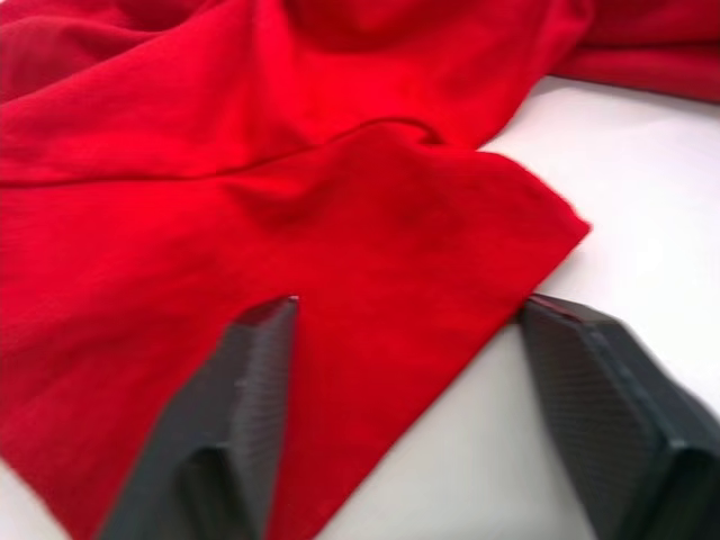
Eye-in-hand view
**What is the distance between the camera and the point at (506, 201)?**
0.098 m

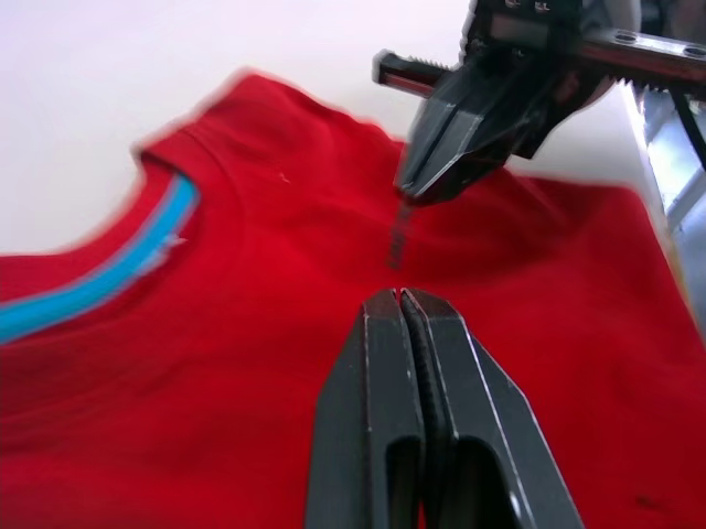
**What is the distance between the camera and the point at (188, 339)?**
0.155 m

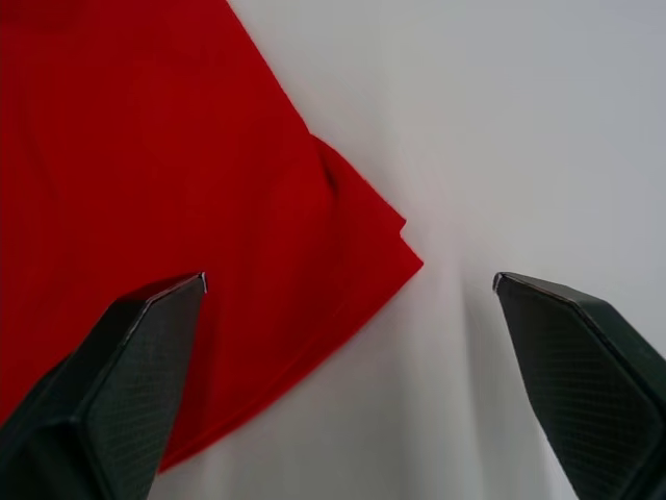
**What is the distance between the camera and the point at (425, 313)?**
0.119 m

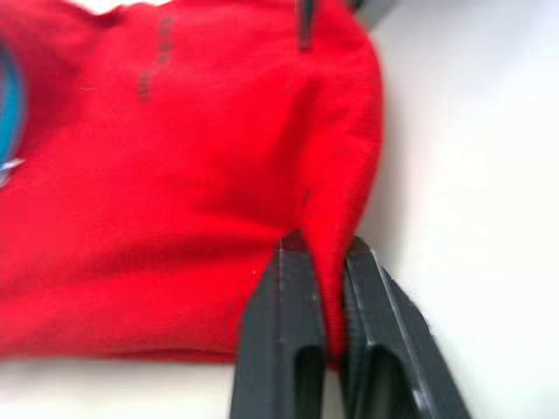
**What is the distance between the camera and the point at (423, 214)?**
0.101 m

